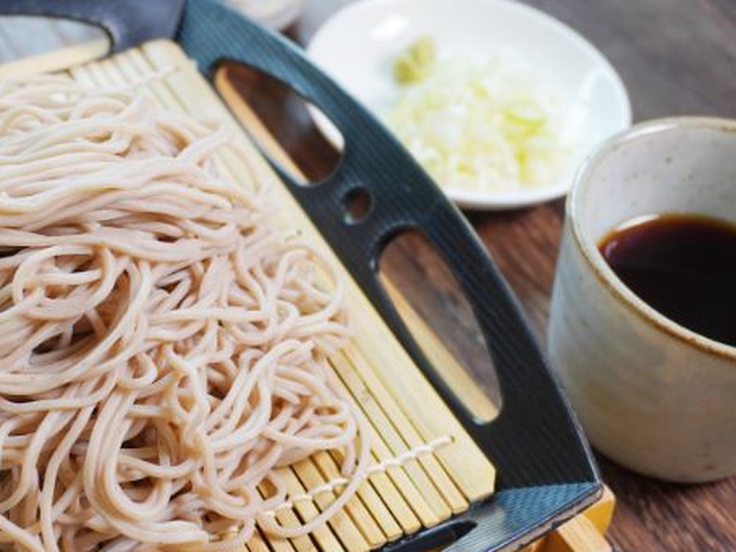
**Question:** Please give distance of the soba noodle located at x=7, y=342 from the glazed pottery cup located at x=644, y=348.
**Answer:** 0.158m

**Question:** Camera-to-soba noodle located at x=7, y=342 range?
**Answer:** 0.427m

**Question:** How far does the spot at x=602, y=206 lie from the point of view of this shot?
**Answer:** 0.483m

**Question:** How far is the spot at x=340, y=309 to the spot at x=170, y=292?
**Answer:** 0.050m

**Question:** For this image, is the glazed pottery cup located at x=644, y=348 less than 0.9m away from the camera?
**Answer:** Yes

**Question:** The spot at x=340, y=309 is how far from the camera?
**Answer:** 0.474m

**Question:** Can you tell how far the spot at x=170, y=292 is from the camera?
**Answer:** 0.451m

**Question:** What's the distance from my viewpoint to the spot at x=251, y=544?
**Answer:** 0.435m

